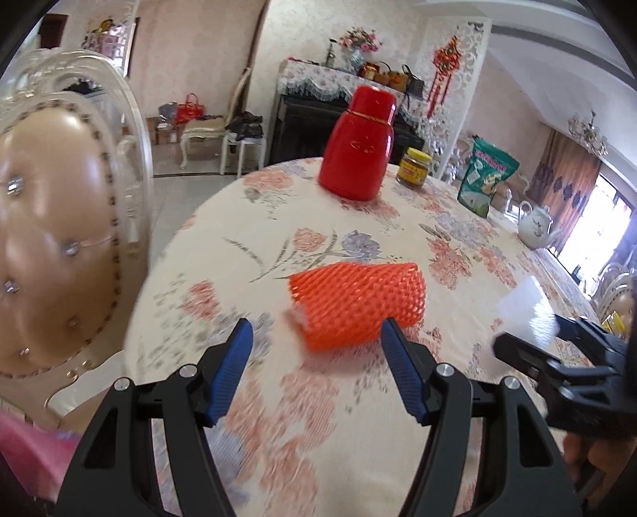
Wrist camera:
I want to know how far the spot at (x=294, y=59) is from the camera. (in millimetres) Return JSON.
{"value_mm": 1642}
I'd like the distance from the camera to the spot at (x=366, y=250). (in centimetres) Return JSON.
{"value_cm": 36.0}
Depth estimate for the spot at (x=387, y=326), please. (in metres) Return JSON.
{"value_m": 0.112}
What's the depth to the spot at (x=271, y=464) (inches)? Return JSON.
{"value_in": 5.1}
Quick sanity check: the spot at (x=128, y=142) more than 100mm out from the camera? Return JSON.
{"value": true}
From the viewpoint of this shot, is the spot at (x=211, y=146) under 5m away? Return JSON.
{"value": true}
